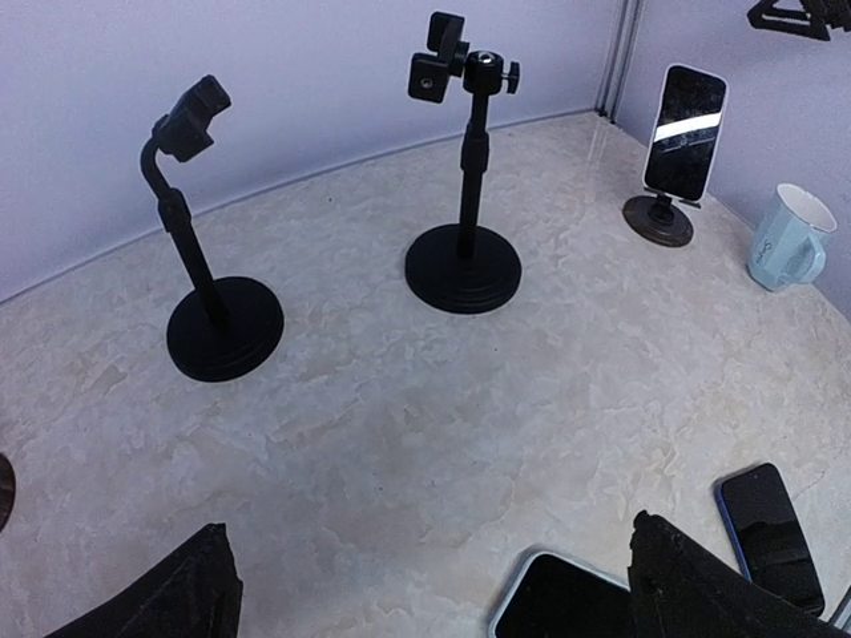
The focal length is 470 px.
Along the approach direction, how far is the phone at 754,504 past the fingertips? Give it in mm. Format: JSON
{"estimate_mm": 133}

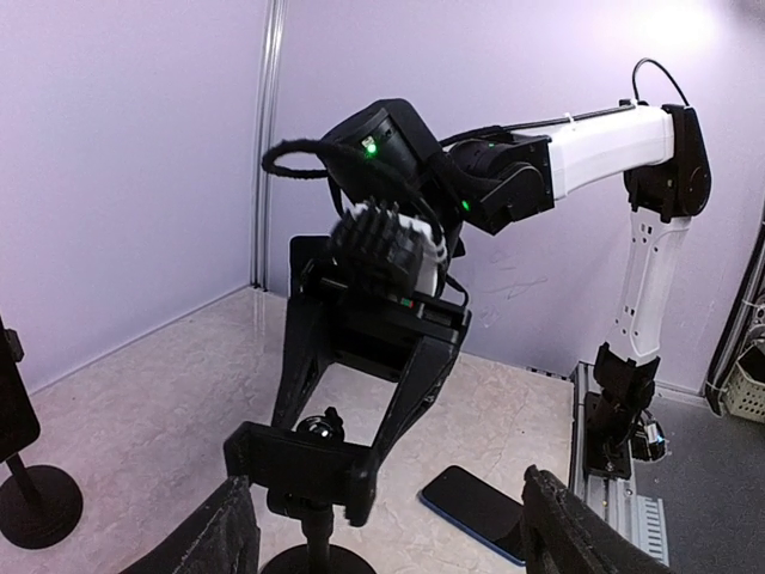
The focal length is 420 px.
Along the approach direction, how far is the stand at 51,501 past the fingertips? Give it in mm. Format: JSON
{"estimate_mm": 115}

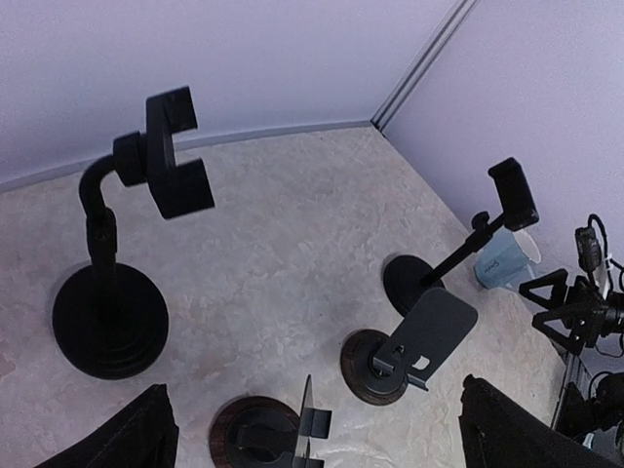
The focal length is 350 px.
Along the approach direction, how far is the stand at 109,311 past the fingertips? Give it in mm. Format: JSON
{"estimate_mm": 135}

